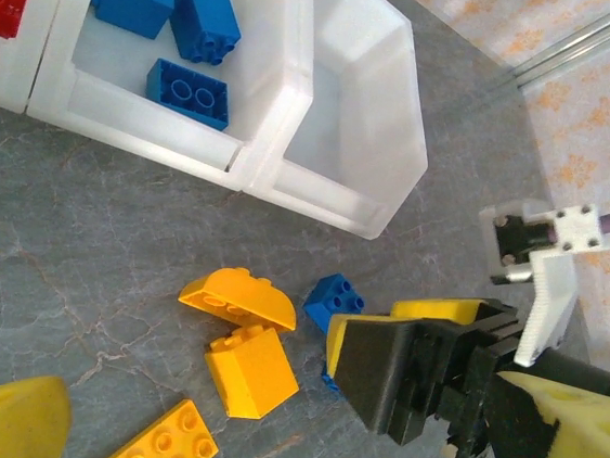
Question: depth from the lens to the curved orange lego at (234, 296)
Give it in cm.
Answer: Roughly 23.2 cm.

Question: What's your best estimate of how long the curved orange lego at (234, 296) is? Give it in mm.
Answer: It's 62 mm long.

